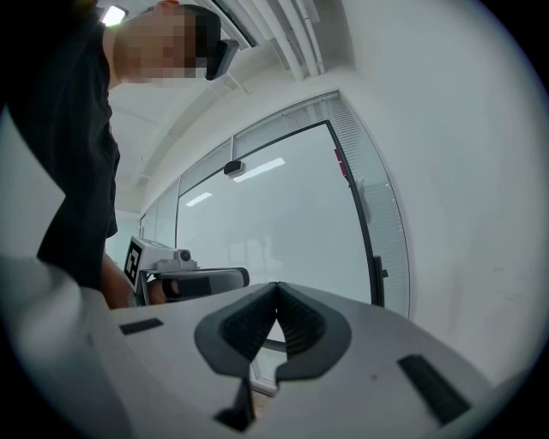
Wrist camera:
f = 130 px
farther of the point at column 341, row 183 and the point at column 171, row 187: the point at column 171, row 187
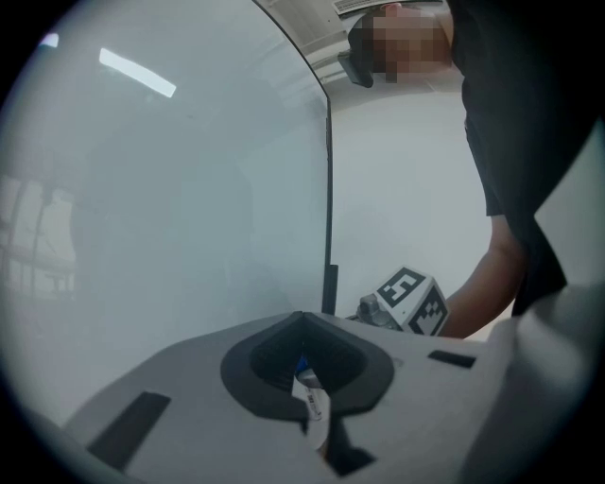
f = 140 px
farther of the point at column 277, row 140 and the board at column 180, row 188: the point at column 277, row 140
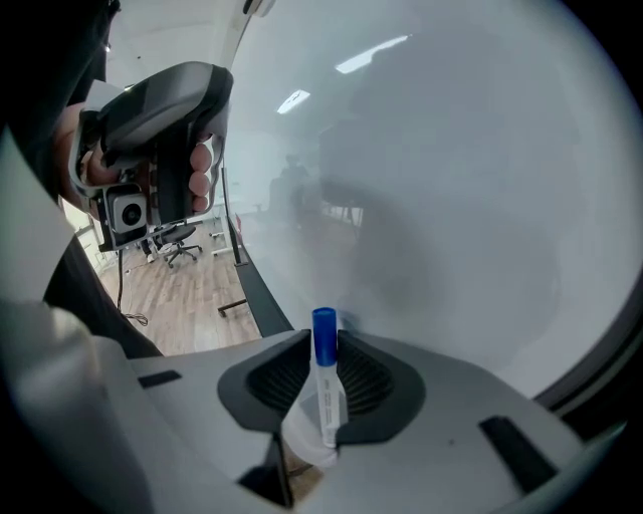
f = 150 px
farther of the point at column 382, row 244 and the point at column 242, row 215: the point at column 242, row 215
